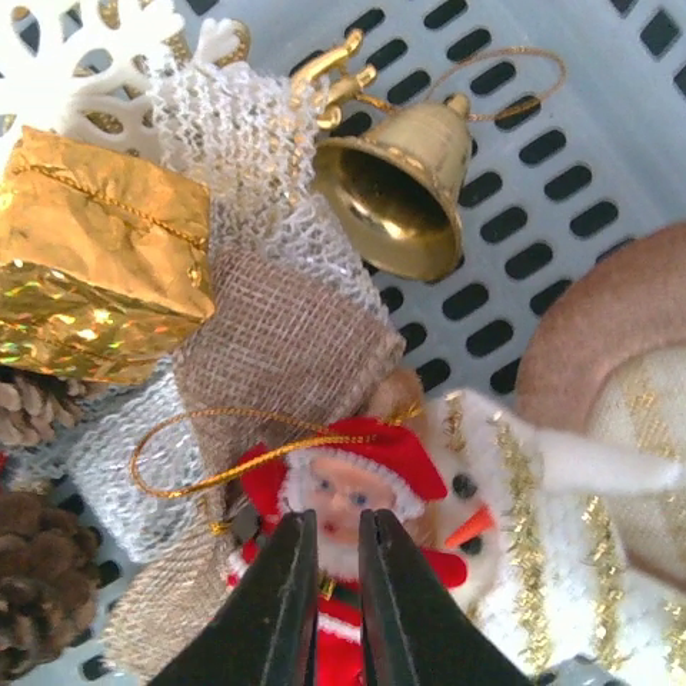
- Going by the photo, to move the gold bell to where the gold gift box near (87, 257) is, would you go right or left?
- Left.
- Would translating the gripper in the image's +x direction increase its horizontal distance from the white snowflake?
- Yes.
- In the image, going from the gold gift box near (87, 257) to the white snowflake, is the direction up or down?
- Up.
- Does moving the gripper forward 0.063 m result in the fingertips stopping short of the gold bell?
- No.
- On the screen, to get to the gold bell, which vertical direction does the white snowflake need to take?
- Down.
